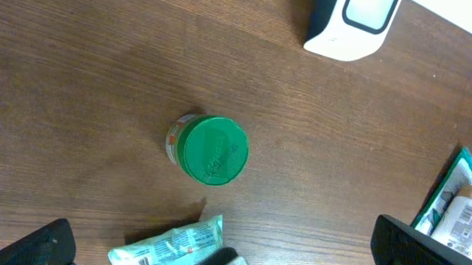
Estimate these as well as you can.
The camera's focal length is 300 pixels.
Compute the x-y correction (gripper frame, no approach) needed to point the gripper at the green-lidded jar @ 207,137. Left 0.017 metres, down 0.058 metres
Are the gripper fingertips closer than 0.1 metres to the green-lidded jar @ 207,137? Nope
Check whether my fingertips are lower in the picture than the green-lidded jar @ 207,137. Yep
